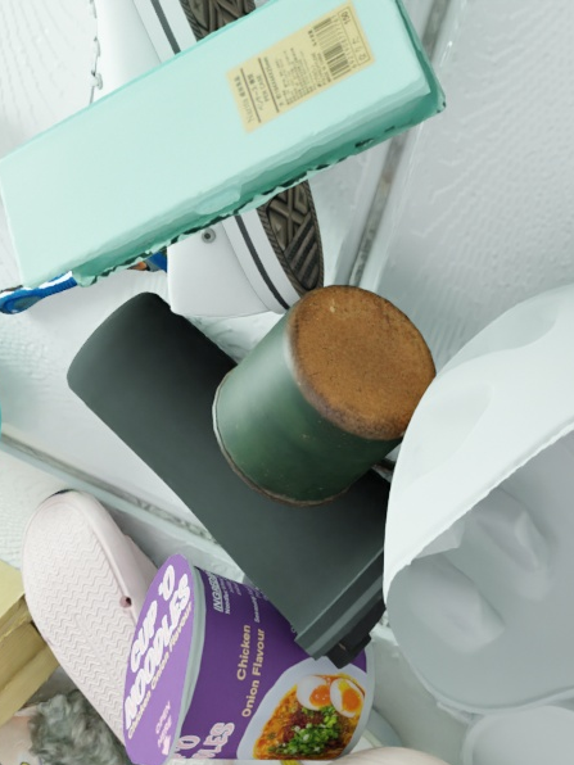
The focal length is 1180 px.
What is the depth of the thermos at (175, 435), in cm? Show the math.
Opposite edges: (115, 311), (384, 611)
Actual size parallel to the image plane ≈ 22.3 cm
Size in the image = √((384 − 115)² + (611 − 311)²) = 403 px
Depth = focal length × actual size ÷ size in the image = 1180 × 22.3 ÷ 403 = 65.3 cm
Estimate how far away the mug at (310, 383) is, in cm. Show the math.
Opposite edges: (405, 314), (242, 480)
Actual size parallel to the image plane ≈ 11.3 cm
Size in the image = √((405 − 242)² + (480 − 314)²) = 233 px
Depth = focal length × actual size ÷ size in the image = 1180 × 11.3 ÷ 233 = 57.2 cm
